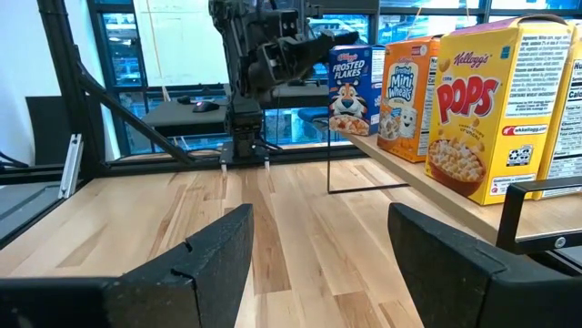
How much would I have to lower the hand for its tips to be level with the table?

approximately 201 mm

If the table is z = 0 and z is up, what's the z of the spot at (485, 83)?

approximately 239 mm

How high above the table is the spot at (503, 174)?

approximately 179 mm

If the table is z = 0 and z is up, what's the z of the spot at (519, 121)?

approximately 216 mm

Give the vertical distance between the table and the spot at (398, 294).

approximately 0 mm

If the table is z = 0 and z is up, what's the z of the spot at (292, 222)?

approximately 0 mm

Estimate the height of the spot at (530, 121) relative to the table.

approximately 216 mm

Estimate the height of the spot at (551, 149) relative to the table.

approximately 197 mm

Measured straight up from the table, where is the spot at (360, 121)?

approximately 167 mm

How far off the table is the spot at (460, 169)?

approximately 171 mm

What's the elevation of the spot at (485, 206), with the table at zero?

approximately 152 mm

